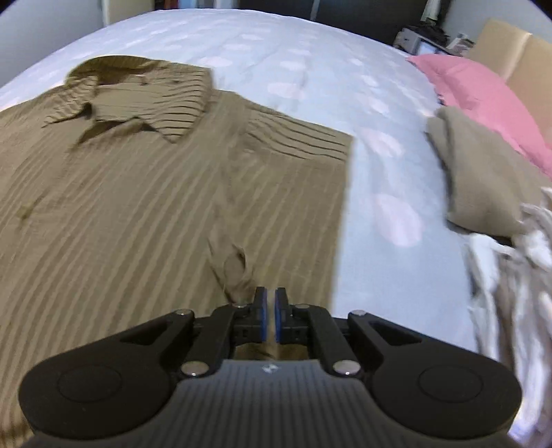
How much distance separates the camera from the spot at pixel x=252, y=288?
around 18.3 cm

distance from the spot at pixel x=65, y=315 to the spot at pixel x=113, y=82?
around 39.4 cm

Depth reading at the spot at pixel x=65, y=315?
around 15.6 cm

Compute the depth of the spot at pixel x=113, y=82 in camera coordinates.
around 33.6 cm

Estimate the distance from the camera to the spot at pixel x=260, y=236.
around 20.8 cm

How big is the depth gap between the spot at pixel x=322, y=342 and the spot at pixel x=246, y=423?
around 3.0 cm

